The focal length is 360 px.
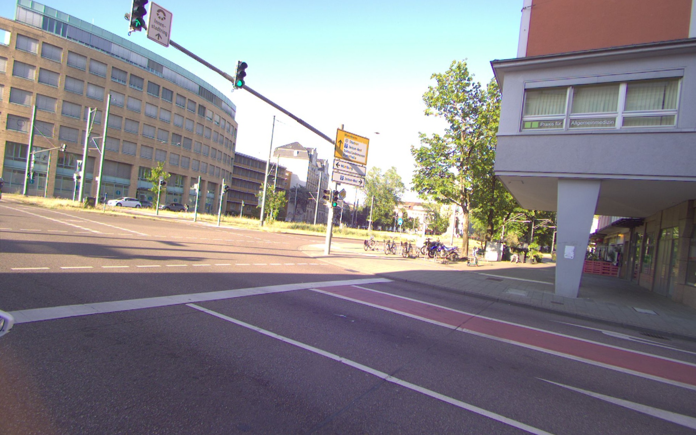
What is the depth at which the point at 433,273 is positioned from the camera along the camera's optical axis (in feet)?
49.2

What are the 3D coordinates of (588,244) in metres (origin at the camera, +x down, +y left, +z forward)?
(0.59, -8.24, 12.32)

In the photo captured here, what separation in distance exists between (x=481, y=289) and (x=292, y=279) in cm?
673

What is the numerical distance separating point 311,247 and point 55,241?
1305 centimetres

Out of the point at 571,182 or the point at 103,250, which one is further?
the point at 571,182

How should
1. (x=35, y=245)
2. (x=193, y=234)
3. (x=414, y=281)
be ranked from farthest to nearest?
(x=193, y=234) > (x=414, y=281) > (x=35, y=245)

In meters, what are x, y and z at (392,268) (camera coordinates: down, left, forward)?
(1.69, -1.85, 15.29)

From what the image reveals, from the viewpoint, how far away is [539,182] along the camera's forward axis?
14.1 meters

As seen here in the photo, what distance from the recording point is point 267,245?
1847 centimetres

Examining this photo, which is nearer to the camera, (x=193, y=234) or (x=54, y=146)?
(x=193, y=234)

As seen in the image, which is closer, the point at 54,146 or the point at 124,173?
the point at 54,146

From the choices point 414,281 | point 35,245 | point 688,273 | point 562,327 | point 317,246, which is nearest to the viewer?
point 562,327

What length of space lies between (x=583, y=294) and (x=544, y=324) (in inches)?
290

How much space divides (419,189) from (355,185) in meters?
8.46

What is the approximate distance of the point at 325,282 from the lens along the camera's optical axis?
945cm

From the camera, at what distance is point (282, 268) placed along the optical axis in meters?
11.2

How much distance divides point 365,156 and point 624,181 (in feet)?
35.1

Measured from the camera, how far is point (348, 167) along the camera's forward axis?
58.1ft

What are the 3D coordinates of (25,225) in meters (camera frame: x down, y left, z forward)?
(-0.07, 11.20, 12.36)

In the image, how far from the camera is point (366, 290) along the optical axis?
937 cm

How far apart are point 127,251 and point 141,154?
60.5 m

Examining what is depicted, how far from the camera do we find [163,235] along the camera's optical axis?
1572 cm

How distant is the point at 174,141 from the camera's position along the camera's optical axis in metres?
66.7
